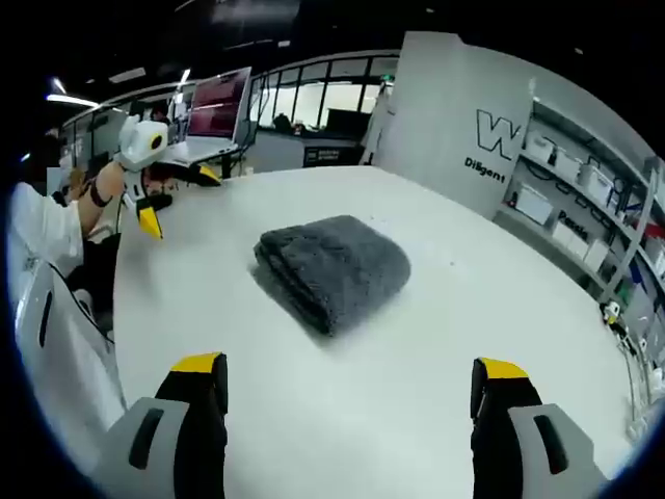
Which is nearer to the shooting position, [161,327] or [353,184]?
[161,327]

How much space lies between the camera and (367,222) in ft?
1.776

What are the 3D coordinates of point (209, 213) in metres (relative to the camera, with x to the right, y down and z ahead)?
(-0.327, -0.112, 0.450)

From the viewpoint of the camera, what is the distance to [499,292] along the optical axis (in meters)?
0.403

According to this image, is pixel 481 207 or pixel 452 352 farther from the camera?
pixel 481 207

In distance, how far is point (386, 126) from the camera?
2398 mm

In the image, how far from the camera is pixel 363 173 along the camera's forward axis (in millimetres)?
998

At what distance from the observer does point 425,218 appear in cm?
65.1

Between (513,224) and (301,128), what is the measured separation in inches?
104.40

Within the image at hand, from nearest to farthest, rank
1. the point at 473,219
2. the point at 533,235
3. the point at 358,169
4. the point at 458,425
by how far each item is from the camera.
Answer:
1. the point at 458,425
2. the point at 473,219
3. the point at 358,169
4. the point at 533,235

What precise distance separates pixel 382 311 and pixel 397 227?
306 millimetres

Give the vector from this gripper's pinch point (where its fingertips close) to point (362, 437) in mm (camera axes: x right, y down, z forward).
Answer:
(5, 117, 36)

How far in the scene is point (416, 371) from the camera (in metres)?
0.235

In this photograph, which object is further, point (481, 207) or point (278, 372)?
point (481, 207)

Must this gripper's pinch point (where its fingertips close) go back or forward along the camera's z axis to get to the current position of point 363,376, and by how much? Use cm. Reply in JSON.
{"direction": "forward", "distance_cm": 9.5}

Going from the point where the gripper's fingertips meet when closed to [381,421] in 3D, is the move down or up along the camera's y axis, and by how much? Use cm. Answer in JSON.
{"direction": "down", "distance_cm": 11.0}

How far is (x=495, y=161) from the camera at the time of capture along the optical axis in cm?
189.0

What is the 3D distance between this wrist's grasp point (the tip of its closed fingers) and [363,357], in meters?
0.132

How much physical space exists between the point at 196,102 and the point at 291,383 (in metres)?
0.913

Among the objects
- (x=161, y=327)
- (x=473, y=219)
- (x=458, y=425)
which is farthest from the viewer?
(x=473, y=219)

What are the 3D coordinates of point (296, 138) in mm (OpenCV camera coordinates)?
(-527, -1320, 2097)

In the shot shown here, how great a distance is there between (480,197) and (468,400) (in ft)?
8.561

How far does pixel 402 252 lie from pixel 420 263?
0.129 meters

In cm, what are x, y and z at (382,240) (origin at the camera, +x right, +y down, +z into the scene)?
(5.8, -3.0, 33.3)

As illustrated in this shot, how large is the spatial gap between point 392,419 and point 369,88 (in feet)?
14.115

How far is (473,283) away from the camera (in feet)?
1.351

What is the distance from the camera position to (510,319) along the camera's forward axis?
336 mm
